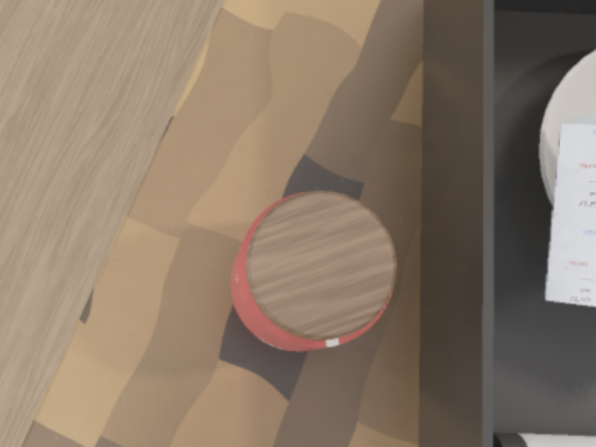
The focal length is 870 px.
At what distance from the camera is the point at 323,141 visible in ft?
1.925

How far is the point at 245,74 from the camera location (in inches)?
23.15

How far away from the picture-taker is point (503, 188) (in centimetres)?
59.0

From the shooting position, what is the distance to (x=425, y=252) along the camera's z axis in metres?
0.568

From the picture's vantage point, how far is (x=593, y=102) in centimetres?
59.8

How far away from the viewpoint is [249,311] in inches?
18.87

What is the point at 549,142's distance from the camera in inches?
22.55

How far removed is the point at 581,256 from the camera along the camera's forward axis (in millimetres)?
494

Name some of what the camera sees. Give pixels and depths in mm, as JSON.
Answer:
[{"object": "jar", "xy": [314, 272], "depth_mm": 462}]

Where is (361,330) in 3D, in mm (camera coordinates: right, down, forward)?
(34, 58, 478)
